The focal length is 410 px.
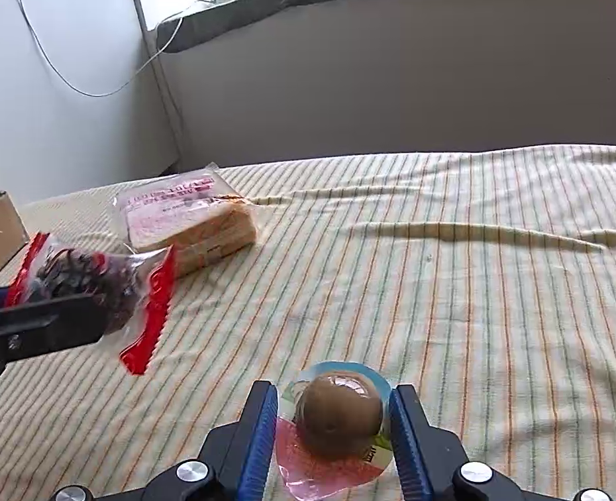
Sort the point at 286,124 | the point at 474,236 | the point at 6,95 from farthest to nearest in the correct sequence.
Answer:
the point at 286,124 > the point at 6,95 > the point at 474,236

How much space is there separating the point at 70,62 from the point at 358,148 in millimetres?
567

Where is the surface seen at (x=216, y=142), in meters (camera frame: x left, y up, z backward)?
(0.200, 0.238, -0.857)

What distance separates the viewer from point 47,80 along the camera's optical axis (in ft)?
1.774

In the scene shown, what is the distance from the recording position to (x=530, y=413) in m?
0.128

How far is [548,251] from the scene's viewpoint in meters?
0.205

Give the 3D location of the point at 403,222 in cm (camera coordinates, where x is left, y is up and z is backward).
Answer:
(-5.9, 1.7, -24.7)

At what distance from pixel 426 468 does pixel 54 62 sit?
759mm

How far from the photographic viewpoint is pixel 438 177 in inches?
11.65

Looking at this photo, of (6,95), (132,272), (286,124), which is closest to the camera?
(132,272)

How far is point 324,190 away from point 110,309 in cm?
19.8

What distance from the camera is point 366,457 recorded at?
0.109 m

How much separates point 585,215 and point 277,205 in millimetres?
220

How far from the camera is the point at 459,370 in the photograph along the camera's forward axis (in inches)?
6.06

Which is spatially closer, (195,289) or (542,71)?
(195,289)

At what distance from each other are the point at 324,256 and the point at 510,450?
153 millimetres

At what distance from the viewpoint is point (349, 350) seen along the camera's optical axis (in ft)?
0.586

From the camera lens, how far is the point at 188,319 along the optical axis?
219mm

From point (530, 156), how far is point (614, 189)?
0.264 ft

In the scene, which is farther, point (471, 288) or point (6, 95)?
point (6, 95)

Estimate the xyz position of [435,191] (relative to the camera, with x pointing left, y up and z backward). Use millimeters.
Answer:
(-90, 43, -280)

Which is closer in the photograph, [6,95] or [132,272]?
[132,272]

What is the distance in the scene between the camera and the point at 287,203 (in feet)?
1.005
